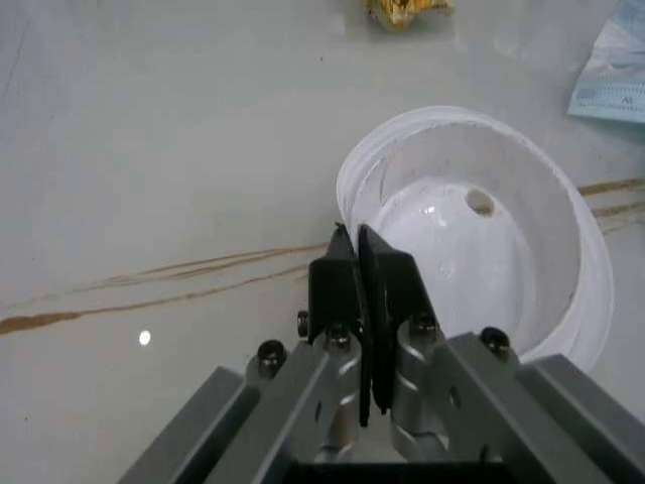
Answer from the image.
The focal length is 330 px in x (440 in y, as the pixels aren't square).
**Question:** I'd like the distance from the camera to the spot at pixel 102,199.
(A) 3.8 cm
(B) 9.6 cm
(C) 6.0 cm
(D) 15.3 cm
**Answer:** D

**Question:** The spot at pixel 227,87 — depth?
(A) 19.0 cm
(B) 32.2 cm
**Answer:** A

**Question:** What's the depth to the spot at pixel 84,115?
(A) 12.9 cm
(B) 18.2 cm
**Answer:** B

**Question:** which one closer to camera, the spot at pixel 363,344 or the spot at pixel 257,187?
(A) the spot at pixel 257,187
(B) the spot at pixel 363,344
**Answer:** B

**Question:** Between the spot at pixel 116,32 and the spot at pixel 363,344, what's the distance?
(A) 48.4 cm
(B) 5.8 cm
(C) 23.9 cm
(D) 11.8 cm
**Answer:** C

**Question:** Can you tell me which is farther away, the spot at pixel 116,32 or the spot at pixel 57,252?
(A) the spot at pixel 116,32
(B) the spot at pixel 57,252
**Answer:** A

